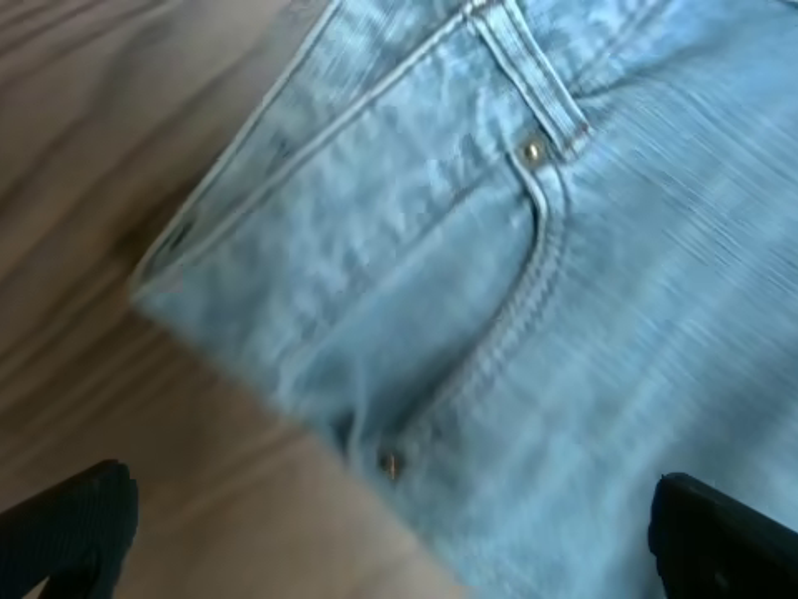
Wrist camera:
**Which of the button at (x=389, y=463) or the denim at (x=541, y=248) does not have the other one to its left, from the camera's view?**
The button.

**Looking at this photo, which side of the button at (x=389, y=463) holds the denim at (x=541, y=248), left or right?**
Right.

